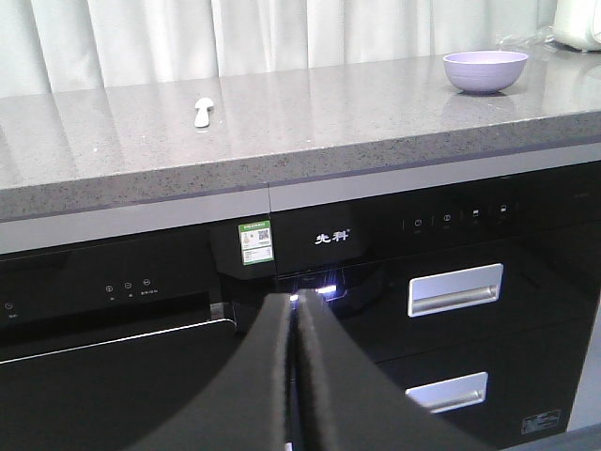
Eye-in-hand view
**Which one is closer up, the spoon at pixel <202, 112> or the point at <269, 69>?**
the spoon at pixel <202, 112>

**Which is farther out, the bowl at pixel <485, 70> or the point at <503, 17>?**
the point at <503, 17>

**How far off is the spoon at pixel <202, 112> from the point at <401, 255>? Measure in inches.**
15.7 inches

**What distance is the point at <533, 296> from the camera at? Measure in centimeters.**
80.2 centimeters

